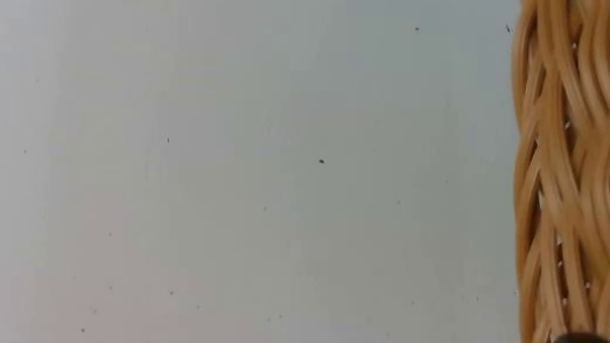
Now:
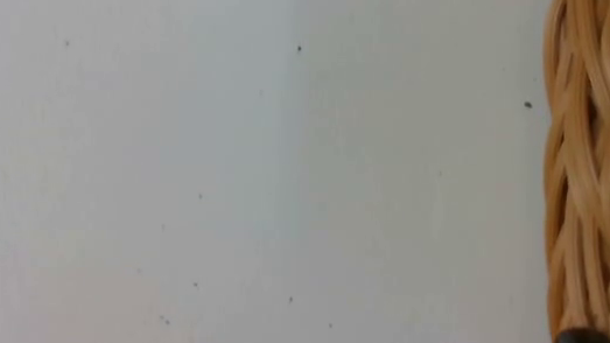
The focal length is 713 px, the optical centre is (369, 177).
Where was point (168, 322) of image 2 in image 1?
[83, 316]
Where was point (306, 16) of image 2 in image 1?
[163, 117]
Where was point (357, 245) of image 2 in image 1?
[206, 259]
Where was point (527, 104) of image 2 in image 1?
[319, 159]
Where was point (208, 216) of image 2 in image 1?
[105, 248]
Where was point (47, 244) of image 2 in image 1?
[4, 273]
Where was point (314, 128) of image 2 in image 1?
[173, 187]
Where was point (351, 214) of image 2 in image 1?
[201, 239]
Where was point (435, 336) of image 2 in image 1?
[263, 313]
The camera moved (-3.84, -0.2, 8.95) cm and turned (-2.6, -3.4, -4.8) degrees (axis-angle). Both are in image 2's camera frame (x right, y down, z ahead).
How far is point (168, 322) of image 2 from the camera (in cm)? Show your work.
Match in image 1: (83, 316)
Lens distortion: small
Without the rotation = (83, 316) rotated by (2.6, 3.4, 4.8) degrees = (124, 258)
Parallax in y = 258 − 322 = -64 px
Pixels from centre = 258 − 177 = 81 px
Depth = (focal length × move down − pixels from centre × move ahead) ÷ parallax = (713 × (-0.2) − 81 × 8.95) ÷ (-64) = (-142.6 − 724.95) ÷ (-64) = -867.55 ÷ (-64) = 13.6 cm
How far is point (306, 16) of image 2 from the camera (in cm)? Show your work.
Match in image 1: (163, 117)
Lens distortion: small
Without the rotation = (163, 117) rotated by (2.6, 3.4, 4.8) degrees = (214, 70)
Parallax in x = 214 − 306 = -92 px
Pixels from centre = 214 − 369 = -155 px
Depth = (focal length × move right − pixels from centre × move ahead) ÷ parallax = (713 × (-3.84) − (-155) × 8.95) ÷ (-92) = (-2737.92 − (-1387.25)) ÷ (-92) = -1350.67 ÷ (-92) = 14.7 cm
